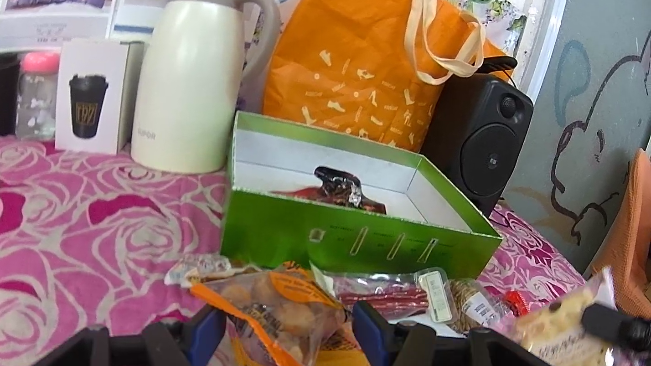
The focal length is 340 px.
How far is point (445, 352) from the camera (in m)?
0.088
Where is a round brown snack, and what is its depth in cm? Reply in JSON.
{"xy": [297, 321], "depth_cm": 13.8}
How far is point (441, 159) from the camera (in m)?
0.482
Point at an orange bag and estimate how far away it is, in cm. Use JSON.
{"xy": [350, 49], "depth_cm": 41.3}
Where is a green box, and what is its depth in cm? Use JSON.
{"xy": [434, 226], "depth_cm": 28.4}
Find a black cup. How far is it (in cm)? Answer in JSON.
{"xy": [87, 88], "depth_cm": 33.5}
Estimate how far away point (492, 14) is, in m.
0.457
